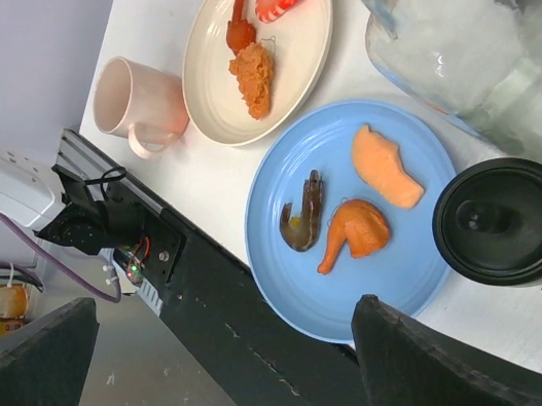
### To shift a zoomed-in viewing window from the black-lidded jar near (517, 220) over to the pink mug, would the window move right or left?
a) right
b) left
b) left

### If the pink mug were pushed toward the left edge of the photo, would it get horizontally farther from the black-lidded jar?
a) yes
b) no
a) yes

